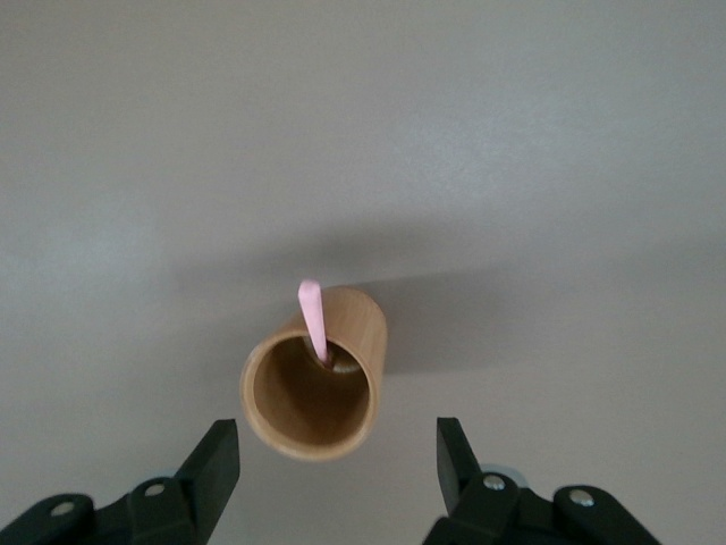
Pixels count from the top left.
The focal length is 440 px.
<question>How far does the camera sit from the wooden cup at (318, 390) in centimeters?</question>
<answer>The wooden cup at (318, 390) sits about 34.8 centimetres away.</answer>
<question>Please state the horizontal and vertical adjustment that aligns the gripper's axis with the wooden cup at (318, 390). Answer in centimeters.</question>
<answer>Aligning the claw with the wooden cup at (318, 390) in the gripper's frame takes 2.5 centimetres left and 5.3 centimetres down.</answer>
